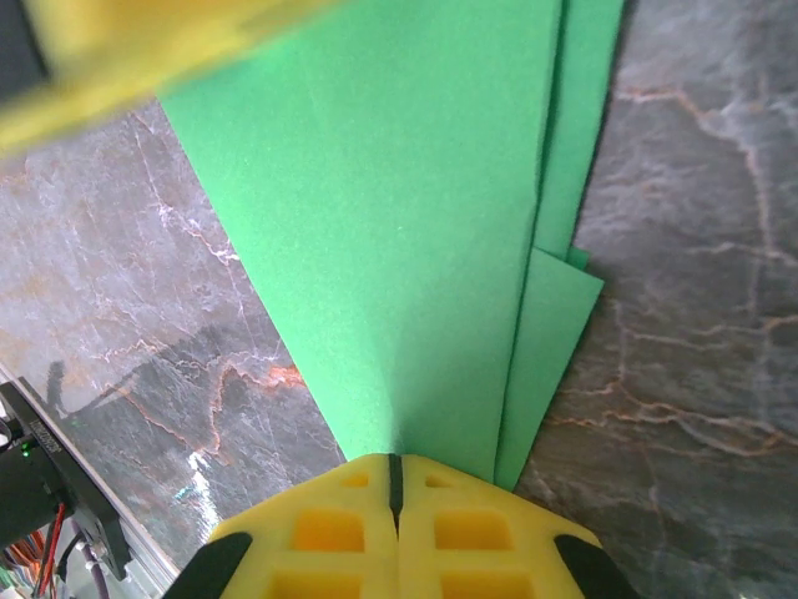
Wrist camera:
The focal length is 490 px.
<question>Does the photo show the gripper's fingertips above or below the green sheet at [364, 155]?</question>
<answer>below</answer>
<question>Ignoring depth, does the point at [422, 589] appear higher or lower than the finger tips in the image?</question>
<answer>lower</answer>
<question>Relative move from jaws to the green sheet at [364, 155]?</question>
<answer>left 0.6 centimetres; up 6.0 centimetres; forward 0.3 centimetres</answer>
